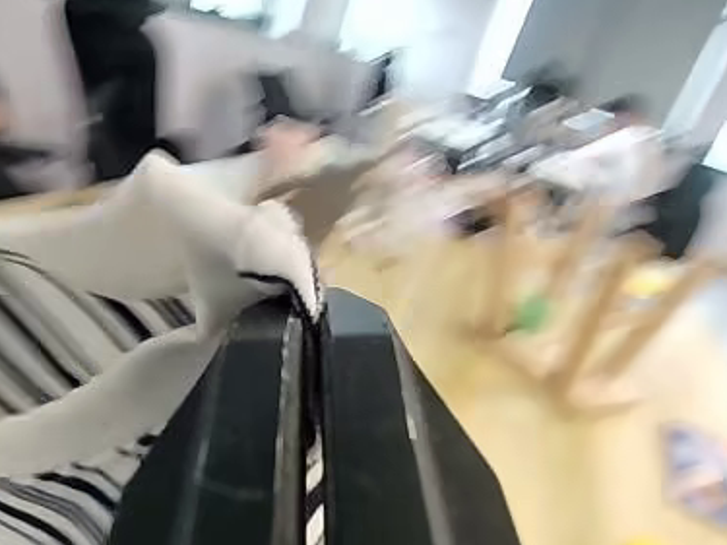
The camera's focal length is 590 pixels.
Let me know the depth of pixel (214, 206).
Close to 94 mm.
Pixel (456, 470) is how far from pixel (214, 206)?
About 55 mm, straight-line.
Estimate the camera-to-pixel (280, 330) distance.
78 mm or so.
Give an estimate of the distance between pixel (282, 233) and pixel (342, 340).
It comes to 23 mm.
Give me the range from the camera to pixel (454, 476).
Approximately 64 mm.
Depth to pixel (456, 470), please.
Approximately 65 mm.
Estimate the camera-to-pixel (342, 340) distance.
77 mm from the camera.
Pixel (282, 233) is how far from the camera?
About 91 mm from the camera.
